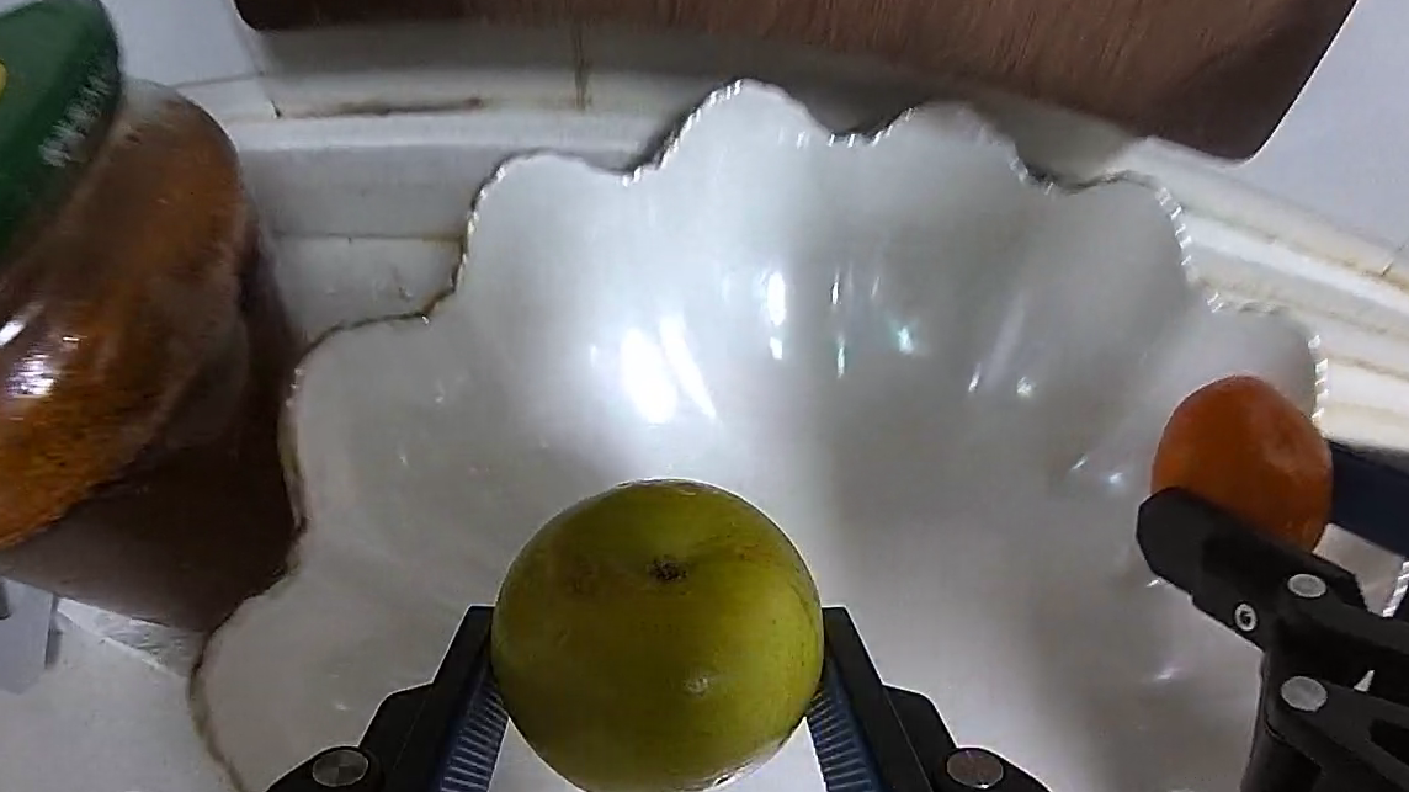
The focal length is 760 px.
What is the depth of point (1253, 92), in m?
0.128
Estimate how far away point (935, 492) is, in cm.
19.9
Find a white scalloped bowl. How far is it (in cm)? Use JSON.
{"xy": [926, 354], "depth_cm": 20.8}
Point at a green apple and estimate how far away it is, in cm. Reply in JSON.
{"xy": [660, 615], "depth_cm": 8.8}
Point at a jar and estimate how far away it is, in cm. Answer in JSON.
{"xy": [31, 303], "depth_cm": 8.2}
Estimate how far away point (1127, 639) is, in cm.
17.6
